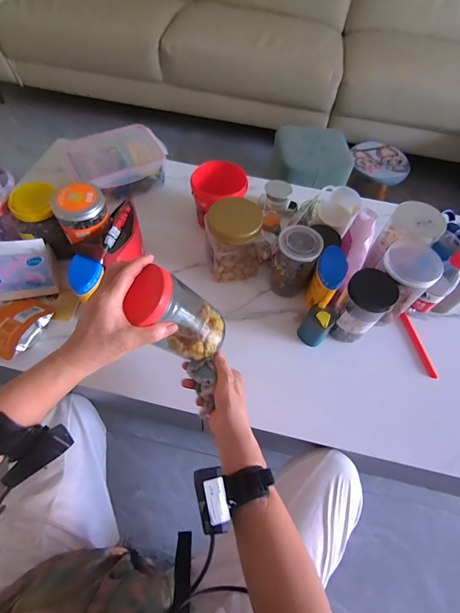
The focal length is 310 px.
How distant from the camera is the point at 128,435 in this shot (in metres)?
0.908

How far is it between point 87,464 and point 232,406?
341mm

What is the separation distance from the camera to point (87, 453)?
0.591 m

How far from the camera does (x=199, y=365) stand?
0.503 m

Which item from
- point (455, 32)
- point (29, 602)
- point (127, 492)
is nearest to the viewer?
point (29, 602)

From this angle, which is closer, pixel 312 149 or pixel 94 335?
pixel 94 335

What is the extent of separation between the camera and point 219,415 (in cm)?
44.7

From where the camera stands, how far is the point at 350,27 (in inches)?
63.01

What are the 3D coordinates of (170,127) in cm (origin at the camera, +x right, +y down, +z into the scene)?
(-33.8, -101.0, 174.5)

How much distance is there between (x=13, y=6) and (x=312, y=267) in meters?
1.906

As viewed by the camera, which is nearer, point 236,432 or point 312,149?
point 236,432

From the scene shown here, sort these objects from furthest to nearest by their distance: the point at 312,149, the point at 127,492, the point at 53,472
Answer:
1. the point at 312,149
2. the point at 127,492
3. the point at 53,472

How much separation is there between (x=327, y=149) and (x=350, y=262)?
0.852m

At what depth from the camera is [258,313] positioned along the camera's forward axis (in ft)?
2.271

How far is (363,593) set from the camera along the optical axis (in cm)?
77.2

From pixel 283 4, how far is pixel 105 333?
208.3cm

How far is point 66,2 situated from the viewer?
1.363 metres

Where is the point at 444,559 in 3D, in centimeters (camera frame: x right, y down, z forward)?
(56.2, 66.3, 81.1)

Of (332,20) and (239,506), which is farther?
(332,20)

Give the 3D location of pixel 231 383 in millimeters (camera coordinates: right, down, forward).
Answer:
(2, 114, 460)

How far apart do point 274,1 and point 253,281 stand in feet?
5.799

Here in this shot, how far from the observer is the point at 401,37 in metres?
1.600

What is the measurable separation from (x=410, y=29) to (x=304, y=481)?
7.088 ft
